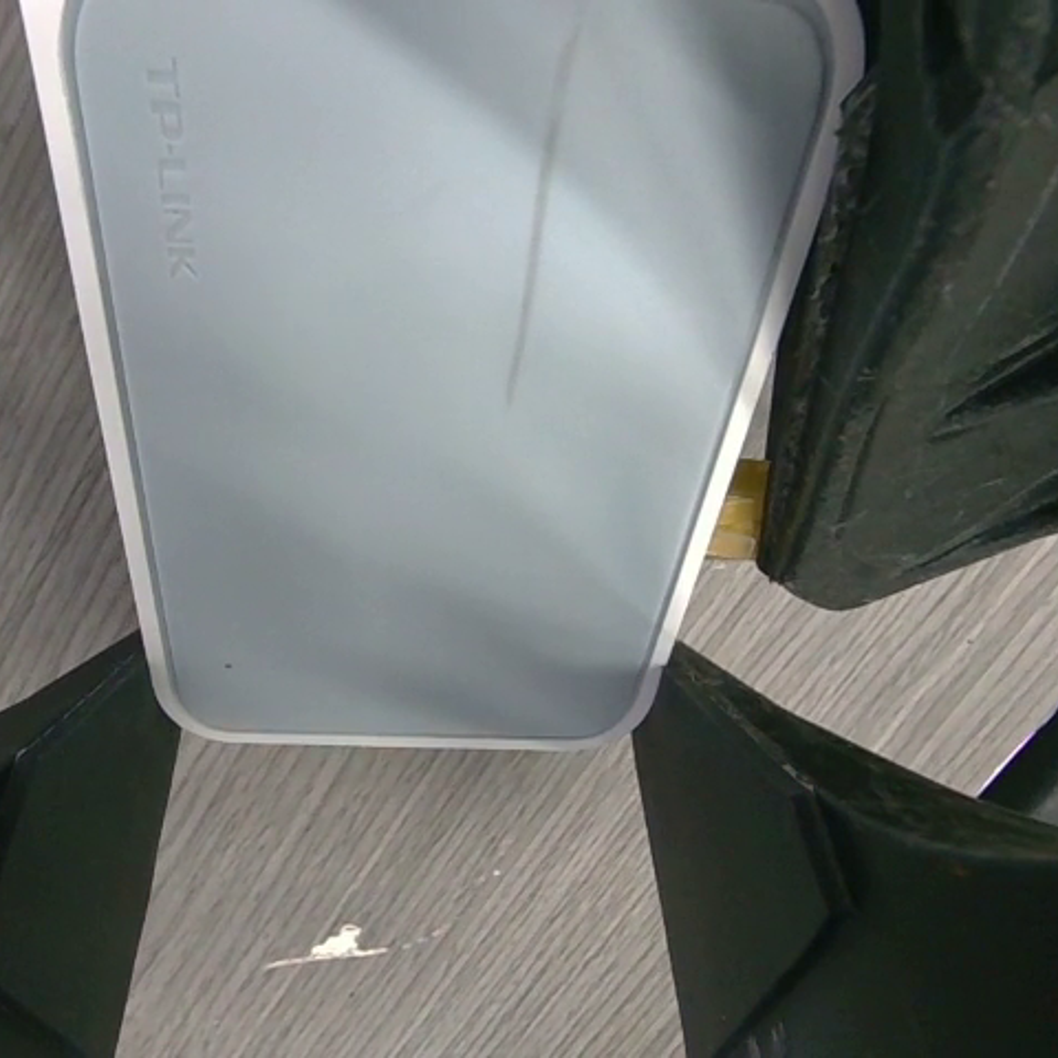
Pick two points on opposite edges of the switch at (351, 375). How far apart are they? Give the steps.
True size ≈ 7.0 cm
Opposite edges: (91, 375), (765, 375)
Apparent size = 765 - 91 = 674 px
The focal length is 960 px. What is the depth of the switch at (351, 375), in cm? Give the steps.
Depth = focal length × true size / apparent size = 960 × 7.0 / 674 = 10.0 cm
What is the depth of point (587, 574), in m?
0.12
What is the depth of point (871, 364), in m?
0.08
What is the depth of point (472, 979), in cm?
19.5
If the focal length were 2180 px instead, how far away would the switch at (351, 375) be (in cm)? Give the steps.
Depth = focal length × true size / apparent size = 2180 × 7.0 / 674 = 22.6 cm
